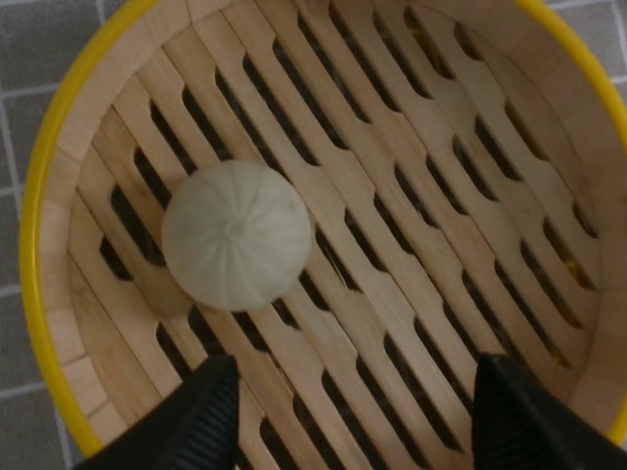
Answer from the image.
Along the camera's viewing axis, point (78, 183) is 234 millimetres out.
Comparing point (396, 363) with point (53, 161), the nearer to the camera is point (53, 161).
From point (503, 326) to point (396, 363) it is 47 millimetres.
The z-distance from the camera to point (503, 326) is 238 millimetres.
